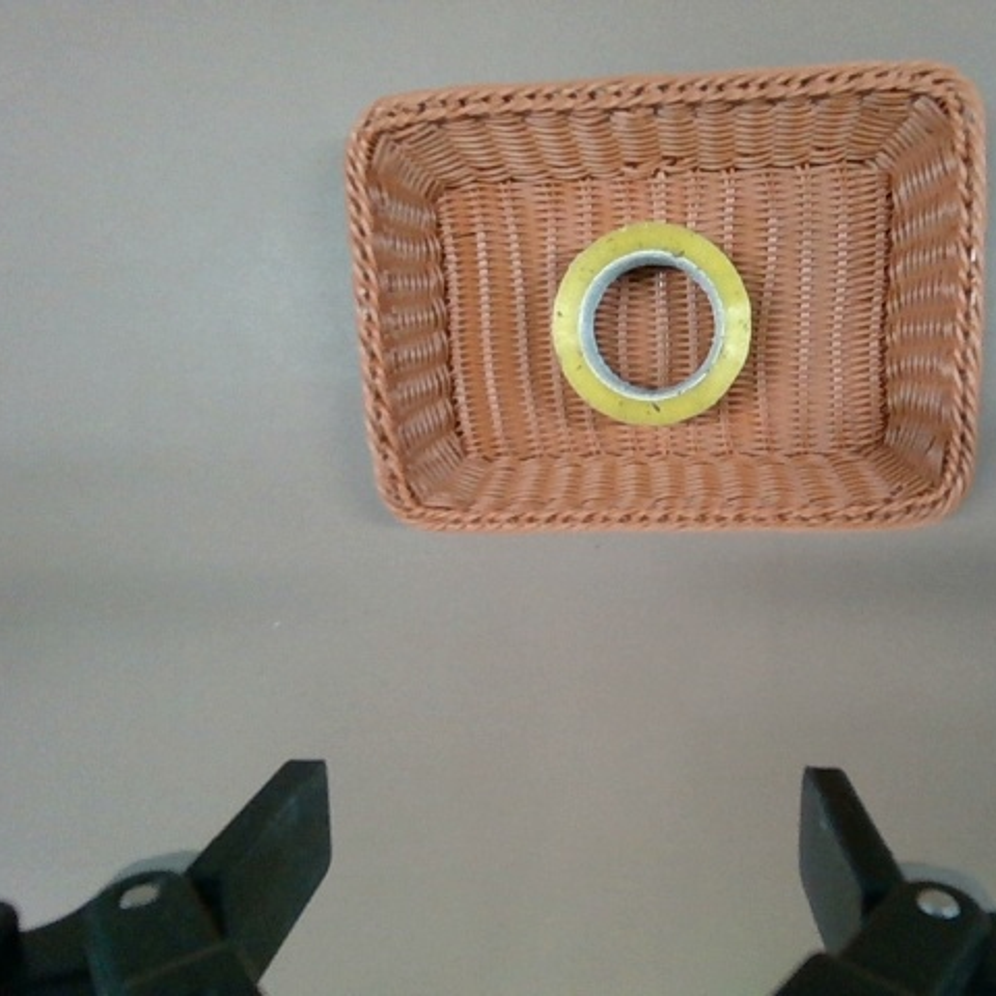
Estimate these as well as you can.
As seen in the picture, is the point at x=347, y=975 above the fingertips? No.
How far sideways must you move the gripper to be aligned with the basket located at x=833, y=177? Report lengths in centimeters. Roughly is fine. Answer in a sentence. To be in line with the basket located at x=833, y=177, the fingertips should slide 14 centimeters to the right.
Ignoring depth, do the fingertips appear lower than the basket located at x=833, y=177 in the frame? Yes.
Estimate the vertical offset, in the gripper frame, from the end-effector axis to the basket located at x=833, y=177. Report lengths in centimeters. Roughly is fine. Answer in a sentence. The up/down move of the end effector in its own frame that lines it up with the basket located at x=833, y=177 is 23 centimeters up.
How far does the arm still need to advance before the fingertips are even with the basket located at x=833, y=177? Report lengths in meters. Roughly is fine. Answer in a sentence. The forward distance from the fingertips along the approach axis to the basket located at x=833, y=177 is 0.33 meters.
